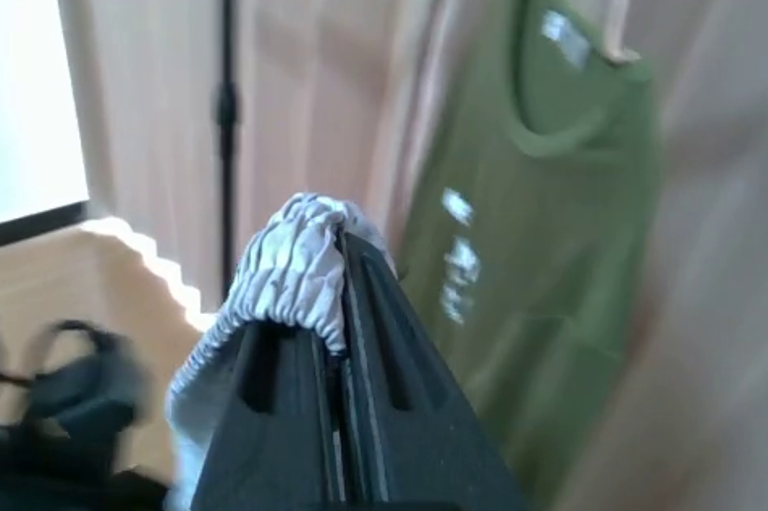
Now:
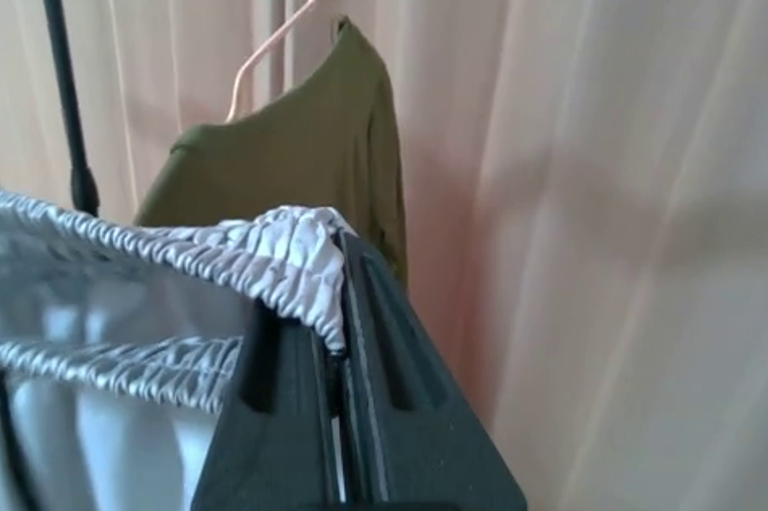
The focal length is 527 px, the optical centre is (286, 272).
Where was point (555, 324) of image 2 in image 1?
[727, 307]
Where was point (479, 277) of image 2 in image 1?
[645, 246]
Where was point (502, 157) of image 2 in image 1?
[711, 116]
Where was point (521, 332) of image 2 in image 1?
[682, 310]
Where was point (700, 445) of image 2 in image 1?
out of view
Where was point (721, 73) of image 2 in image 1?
out of view
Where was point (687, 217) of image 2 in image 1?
out of view
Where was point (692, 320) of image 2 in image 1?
out of view
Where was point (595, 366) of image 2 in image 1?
[766, 359]
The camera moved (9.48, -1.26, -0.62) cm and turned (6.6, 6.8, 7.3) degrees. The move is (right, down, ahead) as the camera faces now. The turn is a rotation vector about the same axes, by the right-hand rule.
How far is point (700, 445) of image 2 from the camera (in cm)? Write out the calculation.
Match in image 1: out of view, so can't triangulate
Estimated depth ≈ 56.5 cm
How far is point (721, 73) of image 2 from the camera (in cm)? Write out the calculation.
Match in image 1: out of view, so can't triangulate
Estimated depth ≈ 44.0 cm
